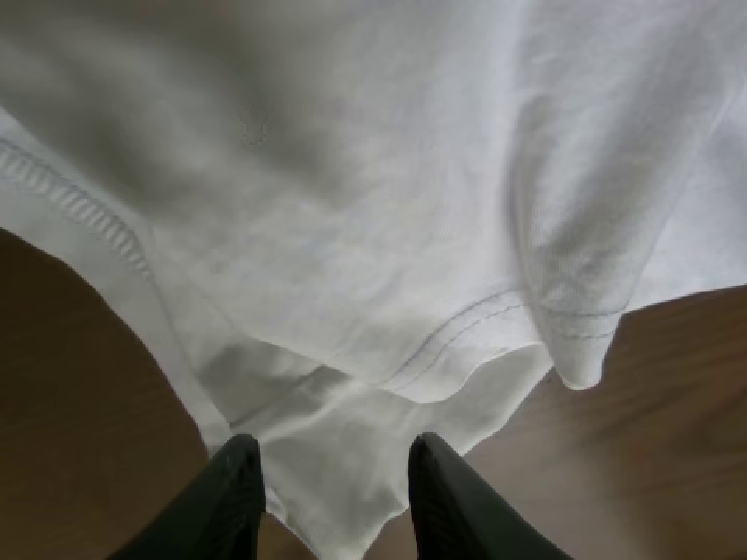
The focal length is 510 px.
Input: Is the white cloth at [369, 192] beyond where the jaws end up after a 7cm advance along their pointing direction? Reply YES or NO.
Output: NO
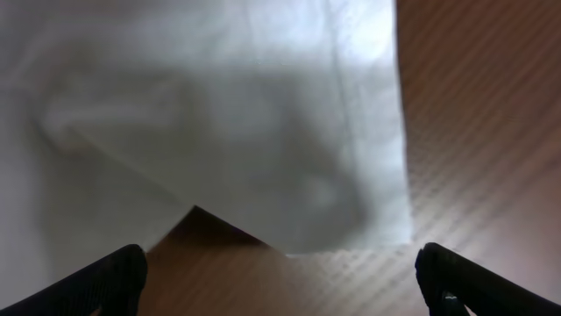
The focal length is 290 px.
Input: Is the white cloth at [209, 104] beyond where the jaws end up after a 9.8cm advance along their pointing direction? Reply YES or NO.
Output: NO
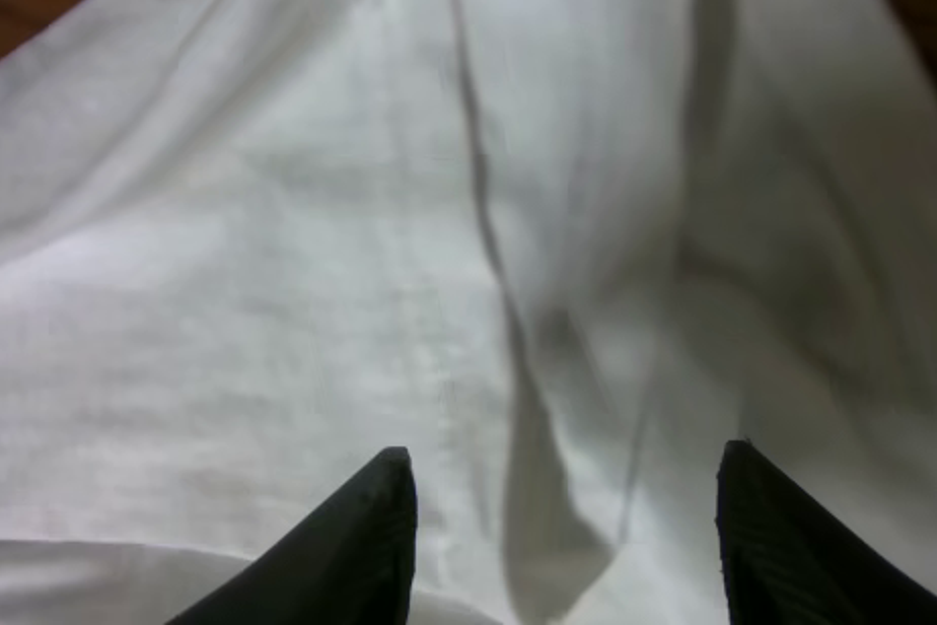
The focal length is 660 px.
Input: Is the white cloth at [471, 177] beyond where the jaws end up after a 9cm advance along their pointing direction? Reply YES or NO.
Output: NO
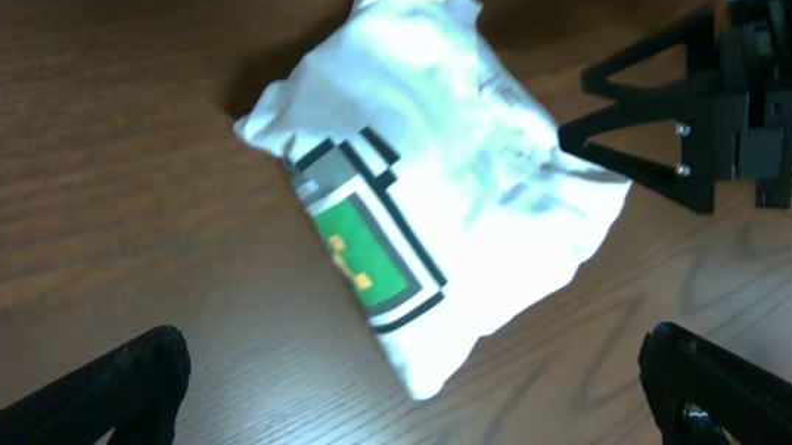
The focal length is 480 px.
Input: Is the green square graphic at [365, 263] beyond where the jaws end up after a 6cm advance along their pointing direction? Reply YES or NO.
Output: YES
